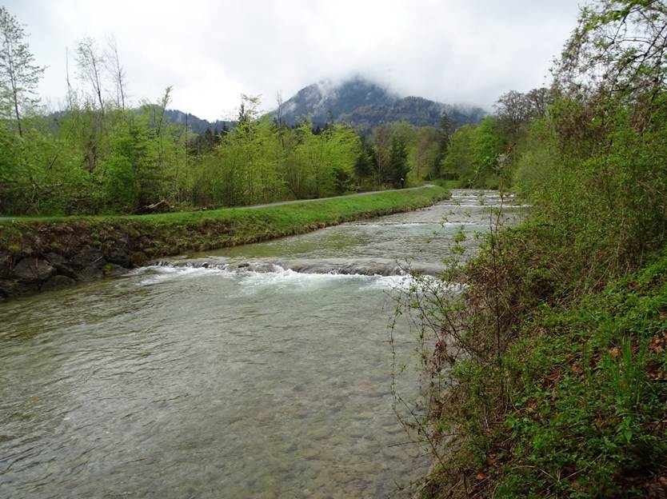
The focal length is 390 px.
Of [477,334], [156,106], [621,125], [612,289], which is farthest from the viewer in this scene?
[156,106]

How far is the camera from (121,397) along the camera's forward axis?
586 cm

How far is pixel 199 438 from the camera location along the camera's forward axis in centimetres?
476

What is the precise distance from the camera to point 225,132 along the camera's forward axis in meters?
40.9

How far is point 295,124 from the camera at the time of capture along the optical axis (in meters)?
58.5

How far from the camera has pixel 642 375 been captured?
2.69 m

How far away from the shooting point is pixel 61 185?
1917cm

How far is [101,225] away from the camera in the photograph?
1644 centimetres

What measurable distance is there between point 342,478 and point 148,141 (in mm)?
24256

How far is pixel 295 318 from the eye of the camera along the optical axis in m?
8.98

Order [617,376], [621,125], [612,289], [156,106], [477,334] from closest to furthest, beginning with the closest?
[617,376]
[612,289]
[477,334]
[621,125]
[156,106]

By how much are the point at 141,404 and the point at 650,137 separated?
25.8ft

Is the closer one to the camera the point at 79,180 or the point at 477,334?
the point at 477,334

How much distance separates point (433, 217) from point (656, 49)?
26181 millimetres

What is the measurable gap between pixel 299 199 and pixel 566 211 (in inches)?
1331

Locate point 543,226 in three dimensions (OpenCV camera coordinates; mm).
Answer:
(3492, -379, 6469)

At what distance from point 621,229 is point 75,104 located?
36155 mm

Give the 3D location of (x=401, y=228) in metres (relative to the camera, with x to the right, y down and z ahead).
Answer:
(4.34, -1.36, 24.97)

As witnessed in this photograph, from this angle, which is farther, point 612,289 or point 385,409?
point 385,409

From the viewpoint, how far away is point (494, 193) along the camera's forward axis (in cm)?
5044

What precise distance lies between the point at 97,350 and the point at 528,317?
768cm

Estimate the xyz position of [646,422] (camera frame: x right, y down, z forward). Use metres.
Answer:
(2.00, 1.10, 2.48)
